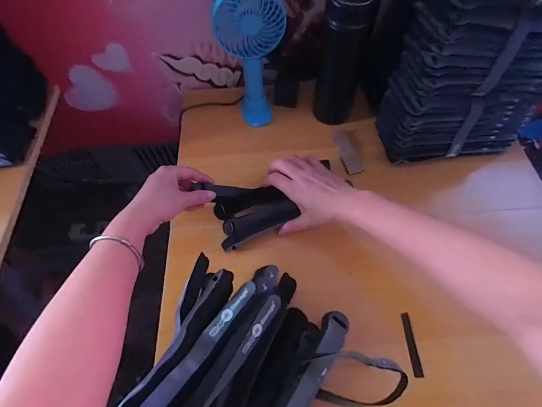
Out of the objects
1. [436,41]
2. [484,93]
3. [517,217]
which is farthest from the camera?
[517,217]

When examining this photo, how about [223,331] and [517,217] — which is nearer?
[223,331]

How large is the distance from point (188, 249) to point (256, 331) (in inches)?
7.28

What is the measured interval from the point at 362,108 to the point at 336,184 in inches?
8.58

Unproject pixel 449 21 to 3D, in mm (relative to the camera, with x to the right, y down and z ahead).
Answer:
(213, -217, 350)

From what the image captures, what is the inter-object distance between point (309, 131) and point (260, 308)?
1.094ft

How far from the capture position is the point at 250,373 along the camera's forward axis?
32.2 cm

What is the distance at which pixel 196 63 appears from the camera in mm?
573

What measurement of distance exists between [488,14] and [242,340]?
1.519ft

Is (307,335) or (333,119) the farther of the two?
(333,119)

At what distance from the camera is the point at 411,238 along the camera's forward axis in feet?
1.061

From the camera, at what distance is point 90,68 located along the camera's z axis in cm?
57.4

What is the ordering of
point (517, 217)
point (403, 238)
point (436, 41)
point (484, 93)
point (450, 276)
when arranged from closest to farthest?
point (450, 276), point (403, 238), point (436, 41), point (484, 93), point (517, 217)

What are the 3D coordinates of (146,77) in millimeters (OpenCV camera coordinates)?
(-250, -254, 592)

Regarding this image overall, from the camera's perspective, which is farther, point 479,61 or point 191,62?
point 191,62

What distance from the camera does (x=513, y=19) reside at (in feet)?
1.175

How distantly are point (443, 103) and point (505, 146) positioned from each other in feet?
0.599

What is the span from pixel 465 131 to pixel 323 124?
0.747ft

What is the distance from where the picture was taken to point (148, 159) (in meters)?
0.919

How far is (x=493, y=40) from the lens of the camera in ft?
1.218

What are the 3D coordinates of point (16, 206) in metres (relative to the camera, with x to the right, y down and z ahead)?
(-0.389, 0.004, 0.460)

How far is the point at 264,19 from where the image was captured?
423 mm

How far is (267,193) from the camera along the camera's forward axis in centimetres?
48.7
